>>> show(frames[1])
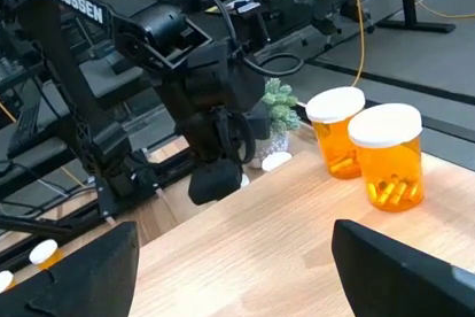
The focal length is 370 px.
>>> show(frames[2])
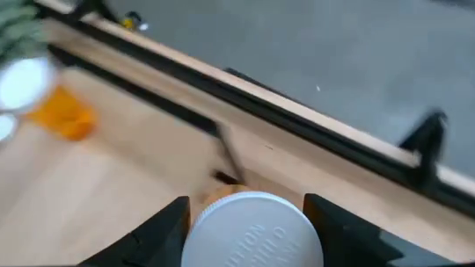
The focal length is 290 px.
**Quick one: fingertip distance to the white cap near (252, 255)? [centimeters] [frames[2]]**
2.5

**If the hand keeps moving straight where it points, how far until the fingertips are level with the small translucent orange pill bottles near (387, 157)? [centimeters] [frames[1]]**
13.5

